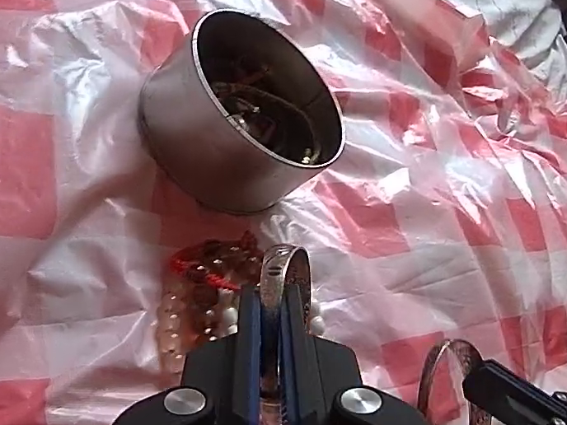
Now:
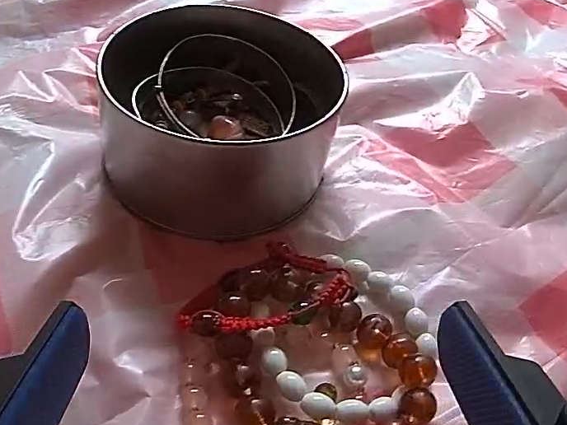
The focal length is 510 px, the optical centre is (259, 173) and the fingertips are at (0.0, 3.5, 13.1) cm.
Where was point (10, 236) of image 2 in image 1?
[70, 140]
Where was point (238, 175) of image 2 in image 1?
[250, 172]
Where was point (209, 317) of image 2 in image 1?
[201, 270]
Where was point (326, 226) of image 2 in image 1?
[273, 231]
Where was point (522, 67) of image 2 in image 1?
[440, 178]
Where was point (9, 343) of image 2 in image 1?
[50, 233]
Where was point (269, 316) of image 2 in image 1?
[232, 283]
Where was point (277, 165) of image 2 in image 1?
[274, 177]
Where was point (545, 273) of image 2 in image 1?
[404, 331]
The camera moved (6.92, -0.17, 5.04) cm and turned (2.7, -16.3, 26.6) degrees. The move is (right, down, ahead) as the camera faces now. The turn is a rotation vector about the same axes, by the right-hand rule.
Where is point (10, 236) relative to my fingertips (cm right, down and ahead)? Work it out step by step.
Match in image 1: (70, 140)
Lens distortion: significant, but it mostly cancels in the depth
Without the rotation = (70, 140) rotated by (-2.7, 16.3, -26.6) degrees = (228, 216)
Parallax in x = 228 − 10 = 218 px
Pixels from centre = 228 − 259 = -31 px
Depth = (focal length × move right − pixels from centre × move ahead) ÷ parallax = (510 × 6.92 − (-31) × 5.04) ÷ 218 = (3529.2 − (-156.24)) ÷ 218 = 3685.44 ÷ 218 = 16.9 cm
Right of the camera ≈ -9.1 cm
Down from the camera ≈ 2.3 cm
Offset = (right, down, depth) − fingertips = (-9.1, 2.3, 16.9) − (0.0, 3.5, 13.1) = (-9.1, -1.2, 3.8) cm
Between the fingers? no
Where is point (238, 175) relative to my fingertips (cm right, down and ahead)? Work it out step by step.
Match in image 1: (250, 172)
Lens distortion: small
Without the rotation = (250, 172) rotated by (-2.7, 16.3, -26.6) degrees = (399, 166)
Parallax in x = 399 − 238 = 161 px
Pixels from centre = 399 − 259 = 140 px
Depth = (focal length × move right − pixels from centre × move ahead) ÷ parallax = (510 × 6.92 − 140 × 5.04) ÷ 161 = (3529.2 − 705.6) ÷ 161 = 2823.6 ÷ 161 = 17.5 cm
Right of the camera = (x − centre x) × depth ÷ focal length = (238 − 259) × 17.5 ÷ 510 = -0.7 cm
Down from the camera = (y − centre y) × depth ÷ focal length = (175 − 173) × 17.5 ÷ 510 = 0.1 cm
Offset = (right, down, depth) − fingertips = (-0.7, 0.1, 17.5) − (0.0, 3.5, 13.1) = (-0.7, -3.4, 4.4) cm
Between the fingers? no
